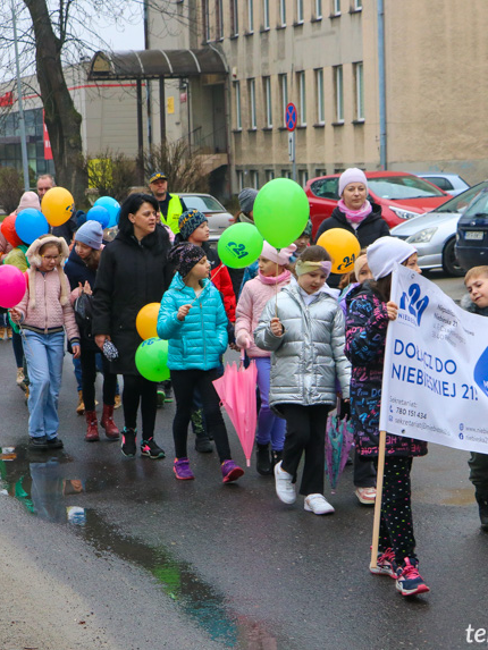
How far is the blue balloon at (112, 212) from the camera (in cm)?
1253.9
